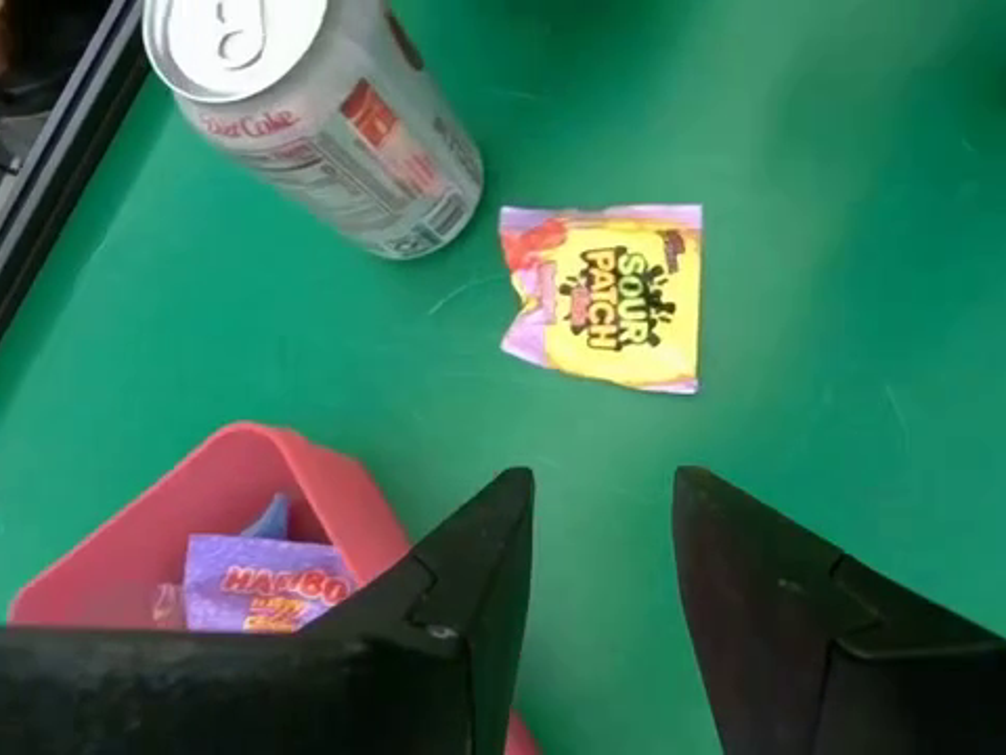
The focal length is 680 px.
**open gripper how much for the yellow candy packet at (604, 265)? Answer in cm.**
I'd estimate 6.7 centimeters.

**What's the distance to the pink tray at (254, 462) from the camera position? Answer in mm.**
Around 242 millimeters.

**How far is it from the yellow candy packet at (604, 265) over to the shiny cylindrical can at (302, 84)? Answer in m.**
The distance is about 0.123 meters.

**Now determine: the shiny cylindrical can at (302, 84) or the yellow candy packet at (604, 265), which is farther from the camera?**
The yellow candy packet is deeper.

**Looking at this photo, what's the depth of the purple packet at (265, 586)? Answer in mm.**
The purple packet at (265, 586) sits about 247 millimeters away.

